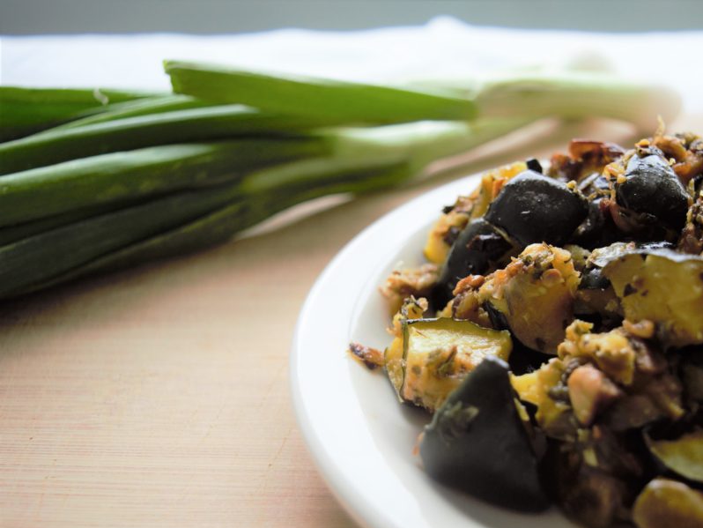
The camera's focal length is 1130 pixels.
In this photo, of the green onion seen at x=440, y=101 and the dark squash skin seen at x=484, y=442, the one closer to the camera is the dark squash skin.
